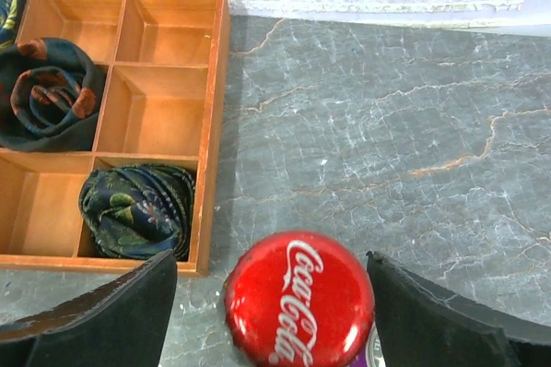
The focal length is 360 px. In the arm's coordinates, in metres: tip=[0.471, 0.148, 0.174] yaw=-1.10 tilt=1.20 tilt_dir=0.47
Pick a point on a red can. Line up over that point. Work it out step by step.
Red can: pixel (299, 301)
Going straight down, the gripper lands at: (268, 301)
Offset right in the image ≈ 0.005 m
Offset up in the image ≈ -0.024 m
Image right, in the arm's axes = (cos(yaw), sin(yaw)) = (cos(-1.10), sin(-1.10)) = (0.454, -0.891)
Image up, in the arm's axes = (-sin(yaw), cos(yaw)) = (0.891, 0.454)
Move = offset right × image right + offset up × image up = 0.005 × (0.454, -0.891) + (-0.024) × (0.891, 0.454) = (-0.019, -0.015) m
Goal = tip + move = (0.471, 0.148) + (-0.019, -0.015) = (0.452, 0.133) m
Distance to move = √((-0.019)² + (-0.015)²) = 0.024 m
Lined up already (within 0.02 m)? 0.024 ≥ 0.02, so no
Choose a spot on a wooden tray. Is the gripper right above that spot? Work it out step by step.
Wooden tray: pixel (160, 50)
Going straight down, the gripper lands at: (268, 301)
Offset right in the image ≈ -0.109 m
Offset up in the image ≈ 0.243 m
Image right, in the arm's axes = (cos(yaw), sin(yaw)) = (cos(-1.10), sin(-1.10)) = (0.454, -0.891)
Image up, in the arm's axes = (-sin(yaw), cos(yaw)) = (0.891, 0.454)
Move = offset right × image right + offset up × image up = -0.109 × (0.454, -0.891) + 0.243 × (0.891, 0.454) = (0.167, 0.207) m
Goal = tip + move = (0.471, 0.148) + (0.167, 0.207) = (0.638, 0.355) m
Distance to move = √(0.167² + 0.207²) = 0.266 m
Lined up (within 0.02 m)? 0.266 ≥ 0.02, so no
